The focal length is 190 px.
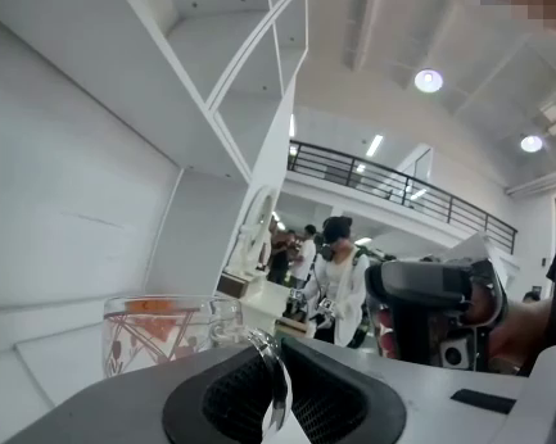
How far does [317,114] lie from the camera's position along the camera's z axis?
4541 mm

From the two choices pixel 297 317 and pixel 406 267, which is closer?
pixel 406 267

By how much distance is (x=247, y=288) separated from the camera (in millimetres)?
1196

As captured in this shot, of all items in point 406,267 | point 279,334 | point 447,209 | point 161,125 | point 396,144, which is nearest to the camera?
point 406,267

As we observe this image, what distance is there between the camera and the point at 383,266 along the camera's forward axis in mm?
125

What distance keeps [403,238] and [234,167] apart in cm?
489.5

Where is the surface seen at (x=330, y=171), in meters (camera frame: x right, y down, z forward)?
(1.185, -1.162, 4.323)

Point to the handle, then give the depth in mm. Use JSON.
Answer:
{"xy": [272, 377], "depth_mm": 82}

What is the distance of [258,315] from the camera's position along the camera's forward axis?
3.416ft

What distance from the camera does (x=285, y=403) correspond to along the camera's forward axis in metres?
0.074

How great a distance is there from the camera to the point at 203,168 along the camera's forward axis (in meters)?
0.544

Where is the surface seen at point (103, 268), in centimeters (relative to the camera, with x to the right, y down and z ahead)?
(-43.7, 10.5, 37.7)

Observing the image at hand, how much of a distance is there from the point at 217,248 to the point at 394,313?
0.491 m

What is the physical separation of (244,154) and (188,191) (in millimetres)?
210

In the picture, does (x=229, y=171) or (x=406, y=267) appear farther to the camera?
(x=229, y=171)

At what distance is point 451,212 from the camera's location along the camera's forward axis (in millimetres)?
3734

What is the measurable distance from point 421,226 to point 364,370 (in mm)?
4757

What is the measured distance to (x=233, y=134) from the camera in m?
0.588
